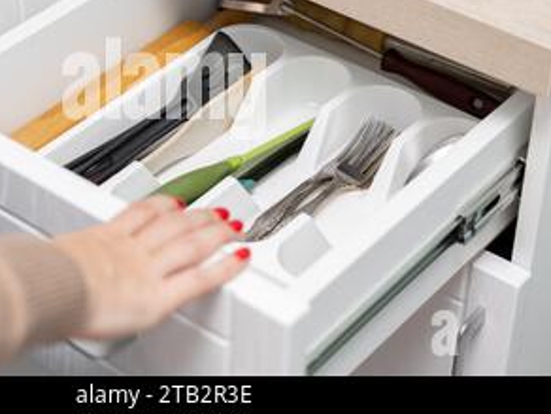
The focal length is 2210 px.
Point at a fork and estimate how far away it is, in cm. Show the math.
Position in the image: (329, 178)
Endpoints: (246, 241), (393, 129)
Apparent span = sqrt((393 - 246)**2 + (241 - 129)**2) = 185 px
True span ~ 15.6 cm
Distance from the camera = focal length * true span / apparent span = 2210 * 15.6 / 185 = 186.4 cm
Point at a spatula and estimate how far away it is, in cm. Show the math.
Position in the image: (170, 116)
Endpoints: (87, 178), (242, 51)
Apparent span = sqrt((242 - 87)**2 + (178 - 51)**2) = 200 px
True span ~ 17.6 cm
Distance from the camera = focal length * true span / apparent span = 2210 * 17.6 / 200 = 194.5 cm
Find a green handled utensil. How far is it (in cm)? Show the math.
Position in the image: (229, 167)
Endpoints: (157, 193), (314, 123)
Apparent span = sqrt((314 - 157)**2 + (193 - 123)**2) = 172 px
True span ~ 14.2 cm
Distance from the camera = focal length * true span / apparent span = 2210 * 14.2 / 172 = 182.5 cm
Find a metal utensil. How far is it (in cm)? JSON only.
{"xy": [395, 57], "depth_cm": 195.5}
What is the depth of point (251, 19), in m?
2.05
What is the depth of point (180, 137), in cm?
191.4
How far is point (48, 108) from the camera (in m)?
1.94
